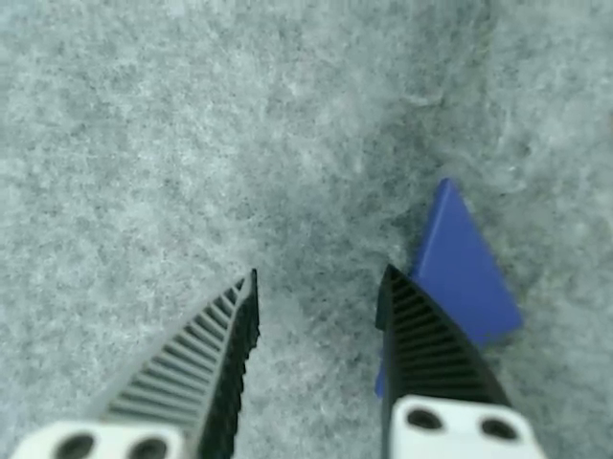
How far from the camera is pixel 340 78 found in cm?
13.5

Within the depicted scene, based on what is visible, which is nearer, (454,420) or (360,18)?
(454,420)

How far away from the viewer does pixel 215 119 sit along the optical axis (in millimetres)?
137

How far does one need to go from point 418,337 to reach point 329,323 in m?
0.04

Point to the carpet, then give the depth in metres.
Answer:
[144, 143], 0.139 metres

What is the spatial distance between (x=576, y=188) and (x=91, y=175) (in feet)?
0.50

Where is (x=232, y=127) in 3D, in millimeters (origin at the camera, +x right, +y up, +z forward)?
(-23, 33, 137)

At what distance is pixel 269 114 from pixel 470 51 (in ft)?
0.21

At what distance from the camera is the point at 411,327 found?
0.337ft

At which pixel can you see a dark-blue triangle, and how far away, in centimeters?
(461, 258), 12.5 centimeters

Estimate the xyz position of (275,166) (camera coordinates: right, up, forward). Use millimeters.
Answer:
(-9, 20, 137)

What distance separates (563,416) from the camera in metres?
0.14

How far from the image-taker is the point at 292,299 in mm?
138

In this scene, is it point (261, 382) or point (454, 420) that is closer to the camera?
point (454, 420)

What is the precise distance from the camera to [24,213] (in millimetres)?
141

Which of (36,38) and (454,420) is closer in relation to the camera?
(454,420)

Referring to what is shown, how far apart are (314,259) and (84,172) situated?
0.259 ft

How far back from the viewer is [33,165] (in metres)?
0.14

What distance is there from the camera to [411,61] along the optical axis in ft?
0.44
